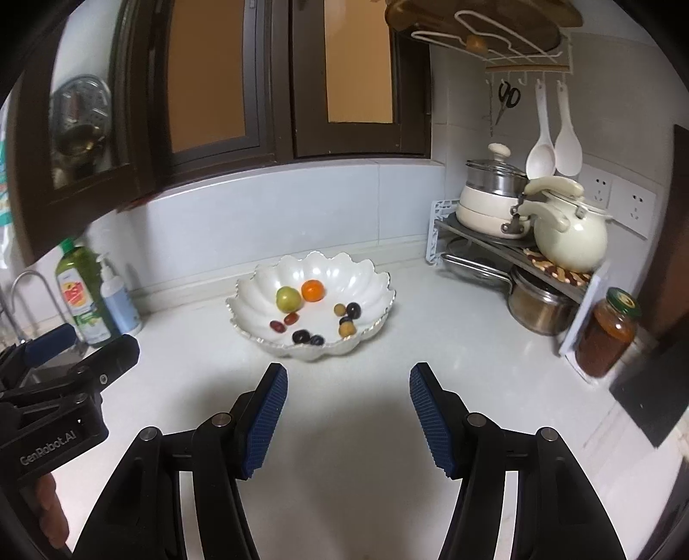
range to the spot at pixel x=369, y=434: 292 mm.
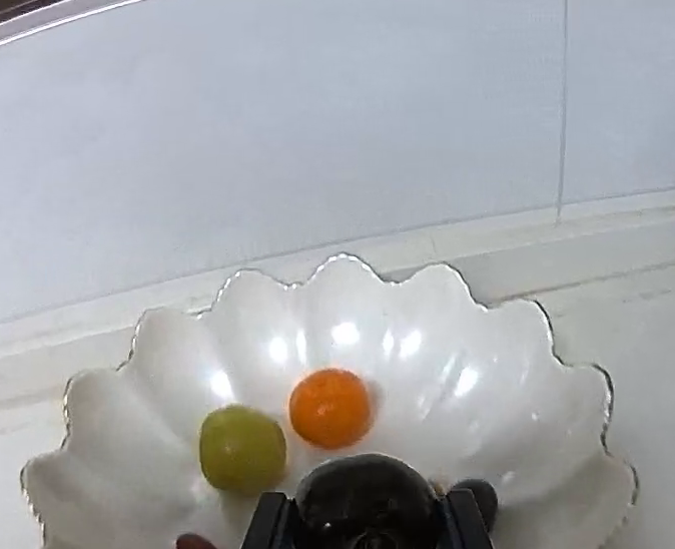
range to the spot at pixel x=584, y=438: 261 mm.
